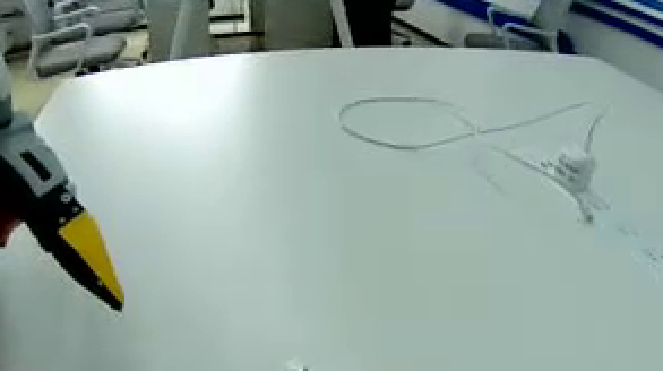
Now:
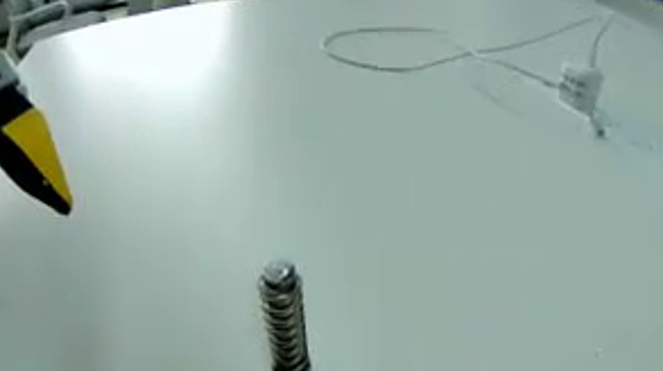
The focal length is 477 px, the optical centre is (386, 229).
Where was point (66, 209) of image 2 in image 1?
[118, 305]
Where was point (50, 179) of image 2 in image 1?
[105, 281]
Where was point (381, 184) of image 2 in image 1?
[383, 272]
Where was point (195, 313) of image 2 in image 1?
out of view
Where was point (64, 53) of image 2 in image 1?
[91, 98]
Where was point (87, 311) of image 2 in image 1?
out of view
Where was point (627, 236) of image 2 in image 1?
[599, 326]
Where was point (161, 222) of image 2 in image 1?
[189, 298]
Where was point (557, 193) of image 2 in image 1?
[540, 283]
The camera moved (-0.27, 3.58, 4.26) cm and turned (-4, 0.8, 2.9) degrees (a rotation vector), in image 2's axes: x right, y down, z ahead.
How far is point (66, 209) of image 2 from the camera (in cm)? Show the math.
In image 1: (118, 305)
Lens distortion: too large to triangulate
Depth ≈ 15.0 cm
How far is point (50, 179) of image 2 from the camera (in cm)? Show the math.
In image 1: (105, 281)
Lens distortion: too large to triangulate
Depth ≈ 14.5 cm
